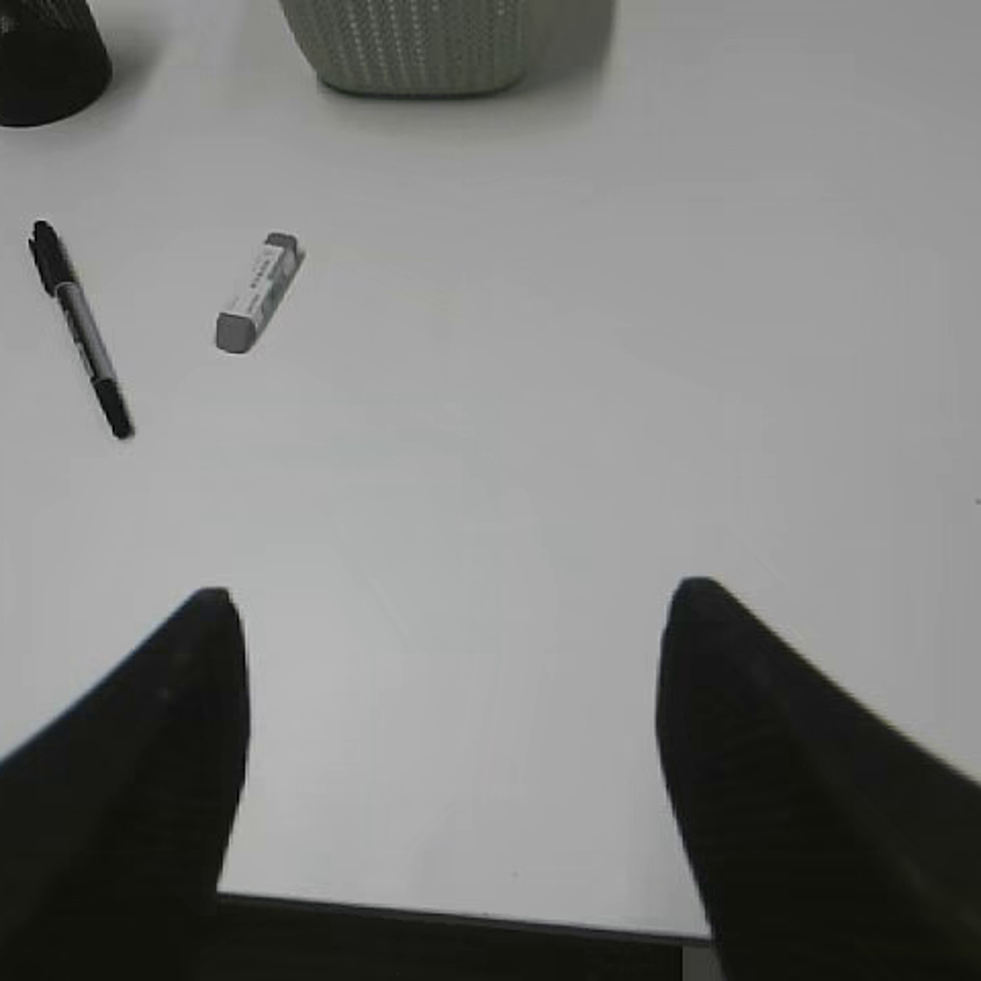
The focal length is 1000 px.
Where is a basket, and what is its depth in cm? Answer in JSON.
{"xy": [411, 41], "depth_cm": 48.9}
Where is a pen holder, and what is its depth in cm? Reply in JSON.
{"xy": [15, 50], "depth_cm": 51.0}
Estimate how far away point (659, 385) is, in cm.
41.1
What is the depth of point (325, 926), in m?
0.312
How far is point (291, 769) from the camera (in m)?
0.333
